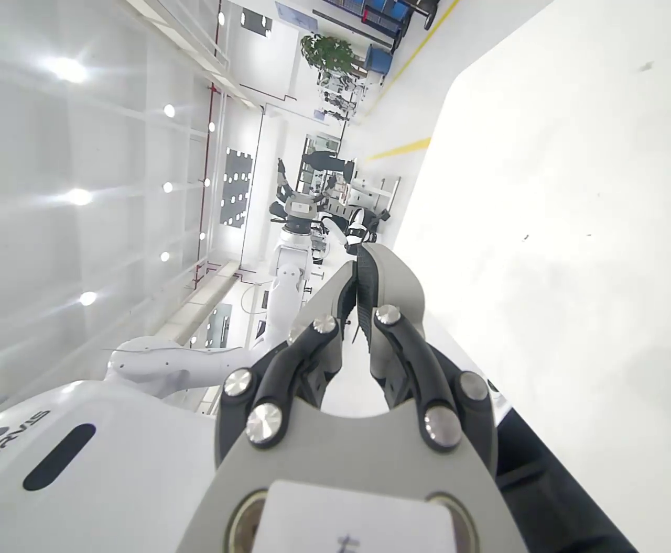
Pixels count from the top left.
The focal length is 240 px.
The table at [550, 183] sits 32.1cm from the camera.
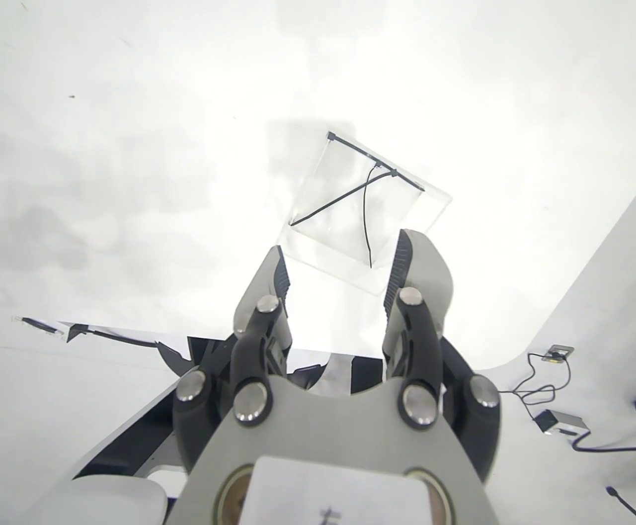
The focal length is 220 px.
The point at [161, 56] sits 15.0cm from the camera.
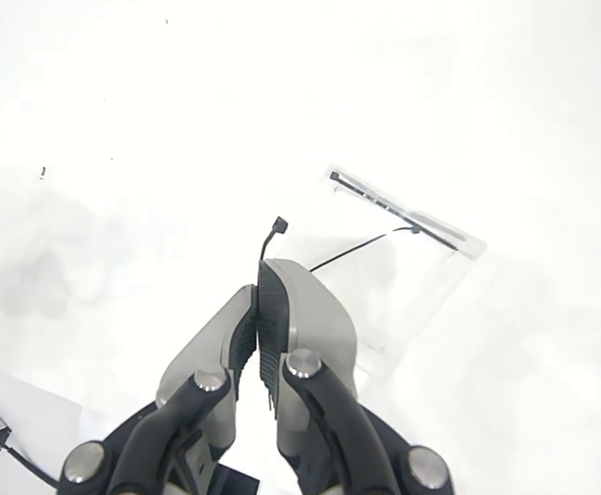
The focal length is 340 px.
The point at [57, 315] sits 29.2cm from the camera.
